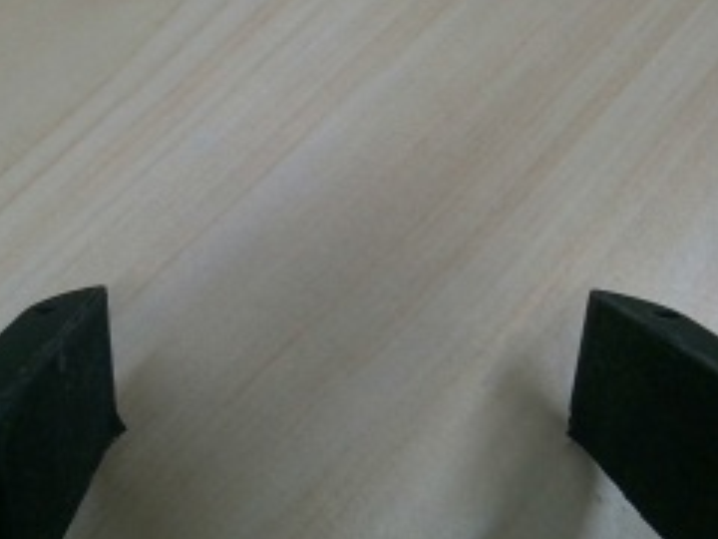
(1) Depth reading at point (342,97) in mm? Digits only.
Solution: 134
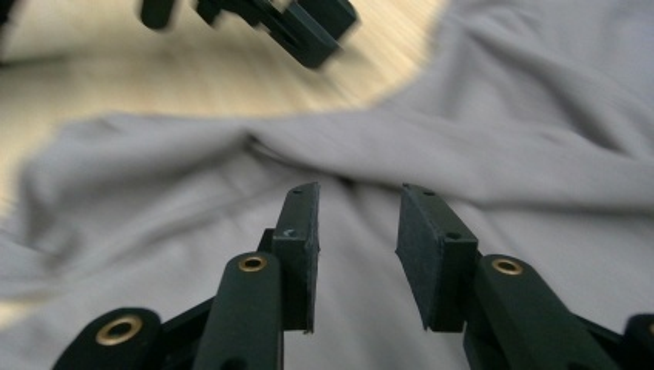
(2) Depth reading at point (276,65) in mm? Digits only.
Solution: 255
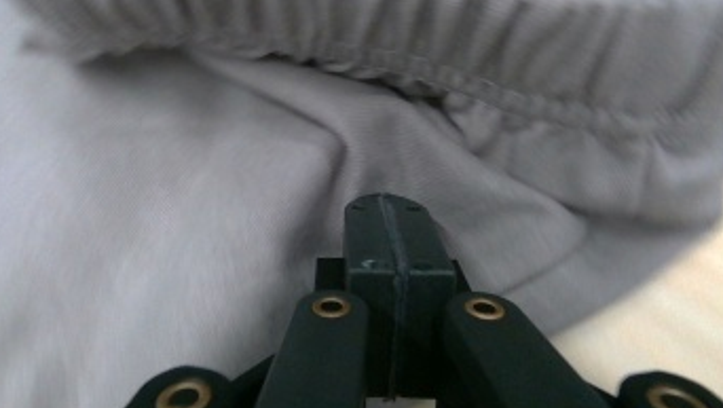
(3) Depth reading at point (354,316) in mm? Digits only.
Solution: 70
